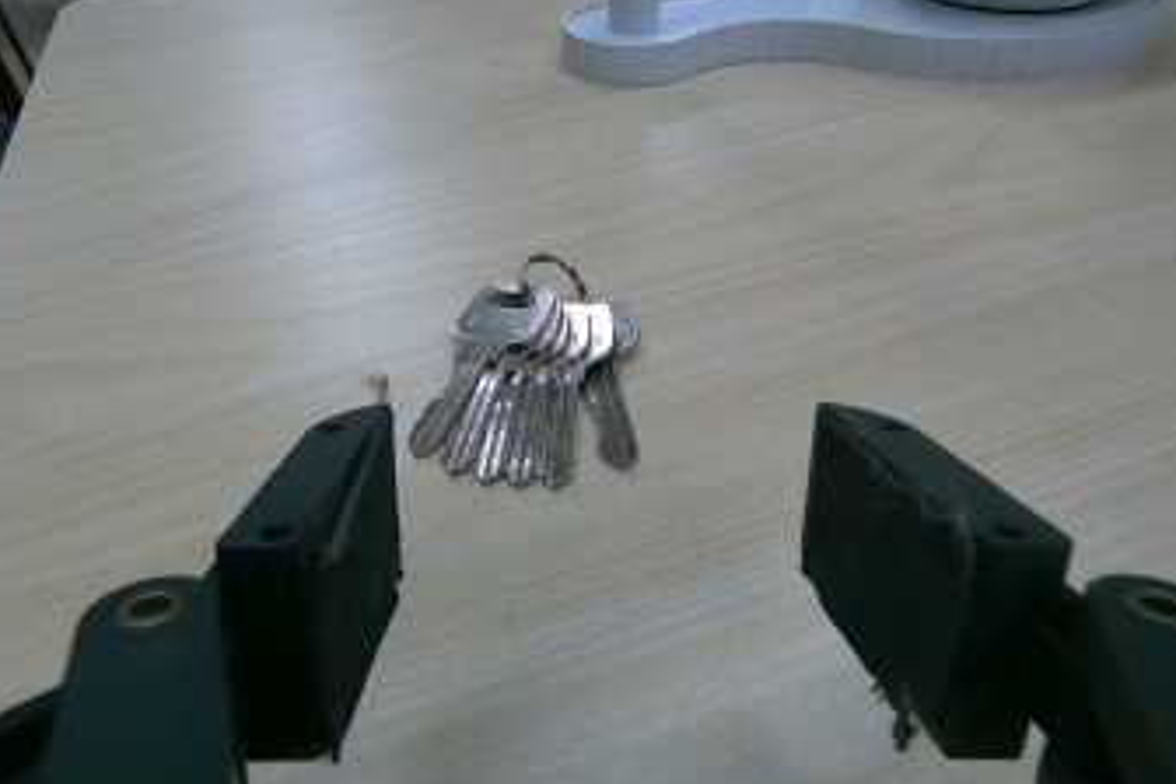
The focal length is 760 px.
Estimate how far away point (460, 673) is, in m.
0.13
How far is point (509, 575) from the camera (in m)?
0.14
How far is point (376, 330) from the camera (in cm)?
19.7
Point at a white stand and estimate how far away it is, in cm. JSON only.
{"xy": [642, 40], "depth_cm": 29.3}
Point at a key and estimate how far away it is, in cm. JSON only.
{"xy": [498, 323], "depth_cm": 18.8}
